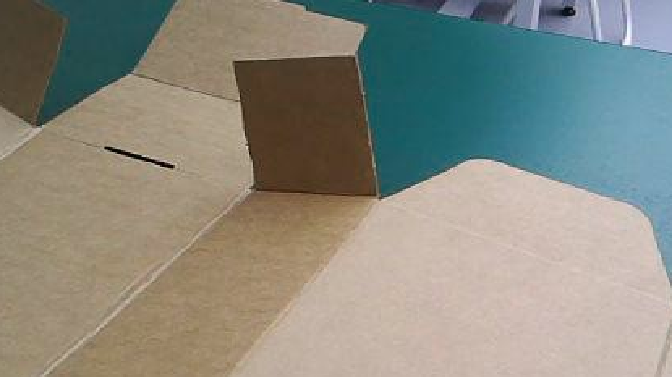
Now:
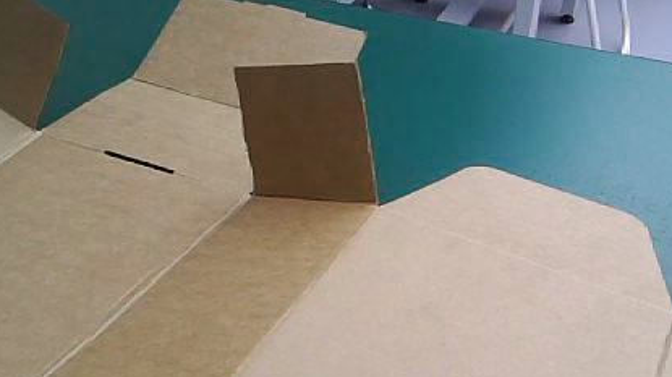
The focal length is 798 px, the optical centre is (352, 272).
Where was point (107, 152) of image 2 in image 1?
[107, 148]
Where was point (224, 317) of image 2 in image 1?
[224, 312]
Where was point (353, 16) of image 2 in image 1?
[354, 10]
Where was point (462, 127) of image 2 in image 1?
[462, 119]
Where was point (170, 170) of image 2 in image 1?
[171, 165]
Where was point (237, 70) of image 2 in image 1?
[236, 64]
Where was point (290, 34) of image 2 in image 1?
[289, 28]
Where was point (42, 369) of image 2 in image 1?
[43, 365]
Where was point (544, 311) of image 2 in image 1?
[546, 303]
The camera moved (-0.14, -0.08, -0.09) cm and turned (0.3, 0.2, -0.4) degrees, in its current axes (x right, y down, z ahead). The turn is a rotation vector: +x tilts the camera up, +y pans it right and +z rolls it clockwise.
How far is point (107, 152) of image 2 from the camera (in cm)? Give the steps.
In image 1: (107, 148)
Lens distortion: small
Without the rotation = (107, 148) rotated by (-0.3, -0.2, 0.4) degrees = (105, 150)
Parallax in x = 105 - 107 = -2 px, too small to triangulate
Estimated depth ≈ 56.3 cm
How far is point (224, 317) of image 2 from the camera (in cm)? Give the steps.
In image 1: (224, 312)
Lens distortion: small
Without the rotation = (224, 312) rotated by (-0.3, -0.2, 0.4) degrees = (221, 315)
Parallax in x = 221 - 224 = -3 px, too small to triangulate
Estimated depth ≈ 42.8 cm
